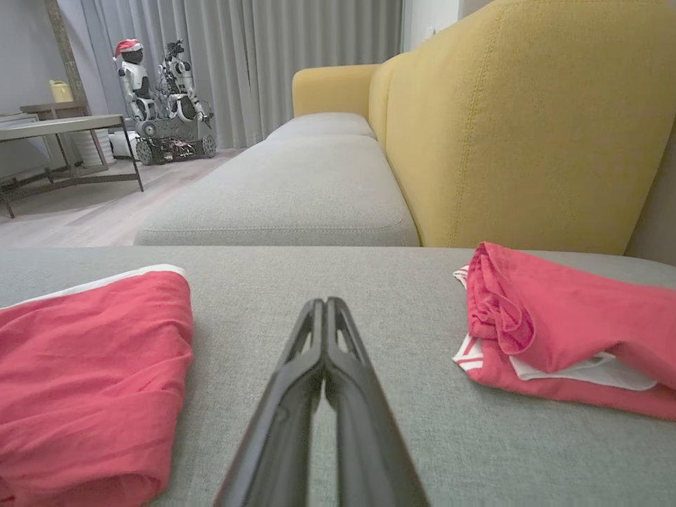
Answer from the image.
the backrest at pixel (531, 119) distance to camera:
0.489 metres
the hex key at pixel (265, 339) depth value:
no hex key visible
